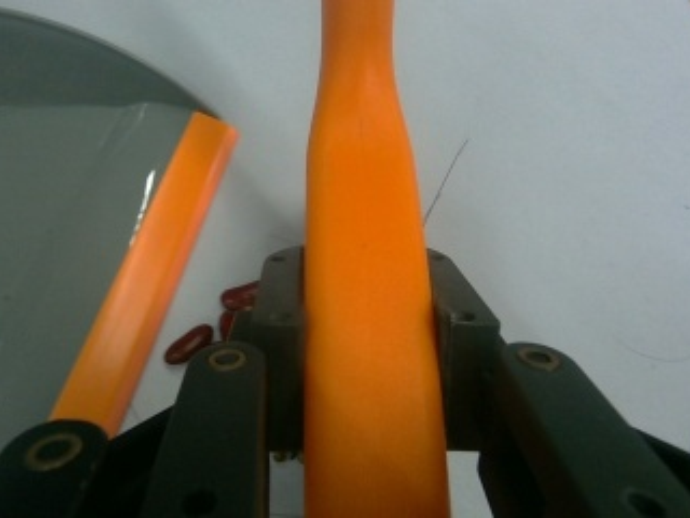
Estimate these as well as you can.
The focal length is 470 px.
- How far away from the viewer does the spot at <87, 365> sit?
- 12.5 cm
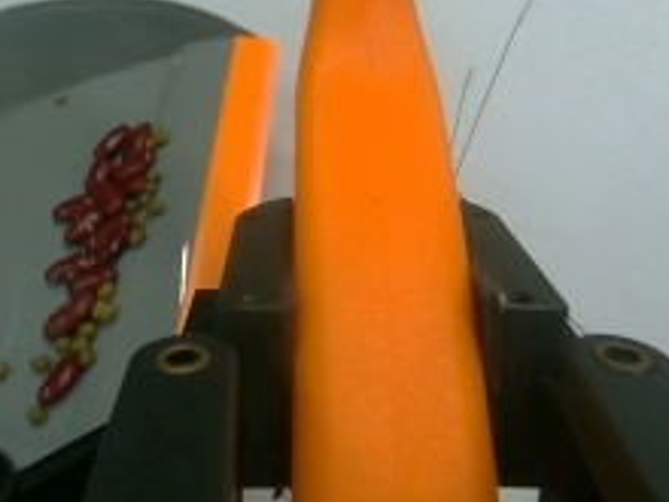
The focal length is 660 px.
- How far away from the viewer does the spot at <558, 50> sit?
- 31.3 cm
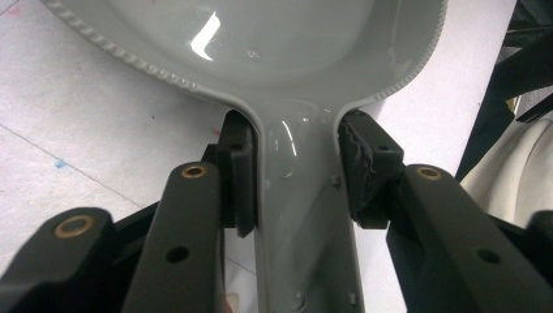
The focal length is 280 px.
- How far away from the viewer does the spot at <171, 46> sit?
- 9.7 cm
